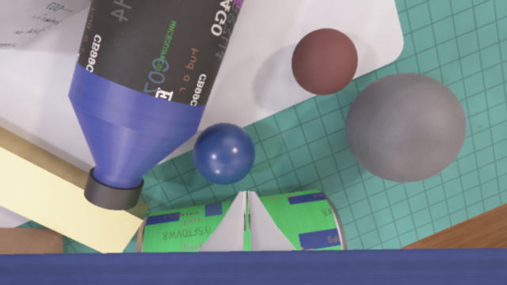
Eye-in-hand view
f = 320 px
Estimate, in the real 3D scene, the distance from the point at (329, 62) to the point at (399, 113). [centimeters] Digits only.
5
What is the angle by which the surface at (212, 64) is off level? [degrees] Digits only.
61
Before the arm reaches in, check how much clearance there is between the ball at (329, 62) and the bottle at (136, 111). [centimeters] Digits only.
4
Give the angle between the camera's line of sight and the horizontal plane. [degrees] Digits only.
72
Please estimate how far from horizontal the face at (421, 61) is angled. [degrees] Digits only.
0
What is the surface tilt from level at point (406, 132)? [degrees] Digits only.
30
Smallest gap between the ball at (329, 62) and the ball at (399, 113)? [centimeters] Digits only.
1
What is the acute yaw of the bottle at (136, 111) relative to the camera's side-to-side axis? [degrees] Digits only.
68
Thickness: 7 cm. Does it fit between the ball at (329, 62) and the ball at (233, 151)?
Nope.
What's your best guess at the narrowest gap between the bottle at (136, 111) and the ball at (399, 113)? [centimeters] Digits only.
8
